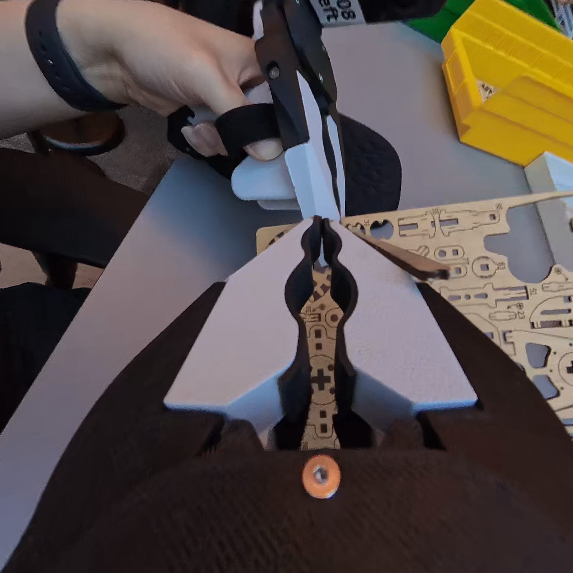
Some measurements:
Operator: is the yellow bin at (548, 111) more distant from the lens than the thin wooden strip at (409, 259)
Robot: Yes
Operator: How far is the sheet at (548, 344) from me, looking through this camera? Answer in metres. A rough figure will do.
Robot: 0.14
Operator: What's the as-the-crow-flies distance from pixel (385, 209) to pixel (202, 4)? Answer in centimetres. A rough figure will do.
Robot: 100
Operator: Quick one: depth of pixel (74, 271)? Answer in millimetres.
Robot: 497
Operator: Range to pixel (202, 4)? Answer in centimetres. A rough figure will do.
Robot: 87
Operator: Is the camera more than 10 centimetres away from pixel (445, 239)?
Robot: Yes
